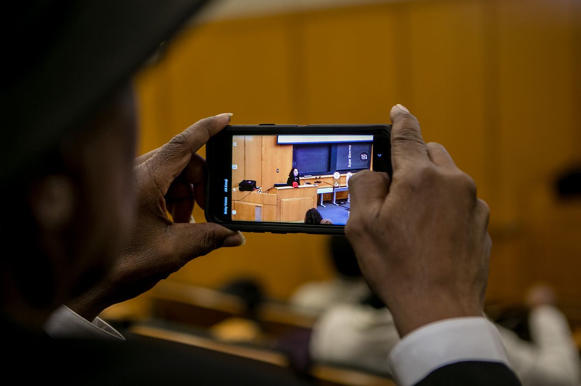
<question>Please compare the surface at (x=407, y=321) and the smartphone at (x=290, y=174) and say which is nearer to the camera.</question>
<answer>The surface at (x=407, y=321)</answer>
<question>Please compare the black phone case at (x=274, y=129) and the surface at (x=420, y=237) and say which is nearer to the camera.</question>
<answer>The surface at (x=420, y=237)</answer>
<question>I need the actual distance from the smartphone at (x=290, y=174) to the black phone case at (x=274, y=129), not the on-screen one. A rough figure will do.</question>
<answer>Roughly 4 cm</answer>
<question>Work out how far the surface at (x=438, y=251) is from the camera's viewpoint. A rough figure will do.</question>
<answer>Roughly 47 cm</answer>
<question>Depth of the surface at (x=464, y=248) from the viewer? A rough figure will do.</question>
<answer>Roughly 47 cm</answer>
